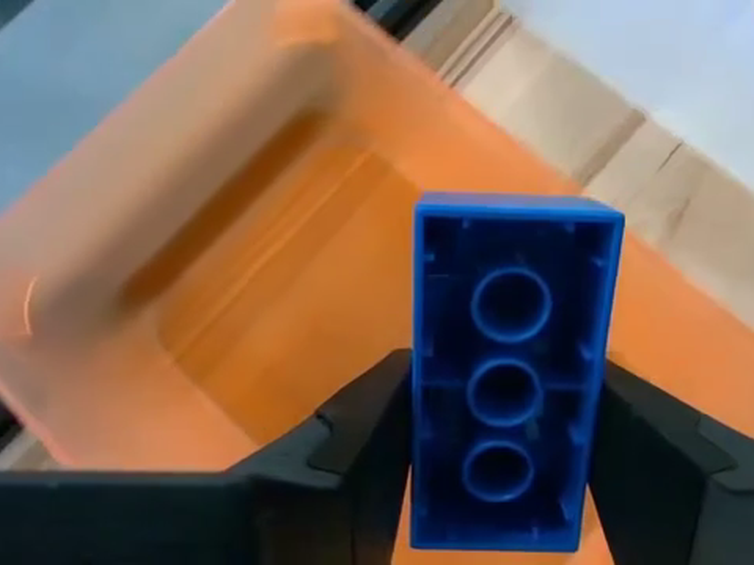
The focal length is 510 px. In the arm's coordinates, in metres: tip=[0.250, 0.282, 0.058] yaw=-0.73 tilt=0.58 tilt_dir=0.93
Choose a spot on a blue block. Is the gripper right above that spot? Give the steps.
Blue block: pixel (514, 369)
Going straight down, the gripper lands at: (500, 375)
Error right in the picture: about 0.003 m
Error up in the picture: about 0.000 m
Picture right, in the arm's axes = (cos(yaw), sin(yaw)) = (cos(-0.73), sin(-0.73)) = (0.745, -0.667)
Picture up, in the arm's axes = (-sin(yaw), cos(yaw)) = (0.667, 0.745)
Move = error right * picture right + error up * picture up = 0.003 * (0.745, -0.667) + 0.000 * (0.667, 0.745) = (0.002, -0.002) m
New position = tip + move = (0.250, 0.282) + (0.002, -0.002) = (0.252, 0.280) m
Length of the move = sqrt(0.002^2 + (-0.002)^2) = 0.003 m
Lined up (within 0.02 m)? 0.003 < 0.02, so yes
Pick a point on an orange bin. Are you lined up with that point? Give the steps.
Orange bin: pixel (198, 269)
Going straight down, the gripper lands at: (500, 375)
Error right in the picture: about -0.108 m
Error up in the picture: about 0.043 m
Picture right, in the arm's axes = (cos(yaw), sin(yaw)) = (cos(-0.73), sin(-0.73)) = (0.745, -0.667)
Picture up, in the arm's axes = (-sin(yaw), cos(yaw)) = (0.667, 0.745)
Move = error right * picture right + error up * picture up = -0.108 * (0.745, -0.667) + 0.043 * (0.667, 0.745) = (-0.052, 0.104) m
New position = tip + move = (0.250, 0.282) + (-0.052, 0.104) = (0.198, 0.386) m
Length of the move = sqrt((-0.052)^2 + 0.104^2) = 0.116 m
Lined up (within 0.02 m)? 0.116 >= 0.02, so no
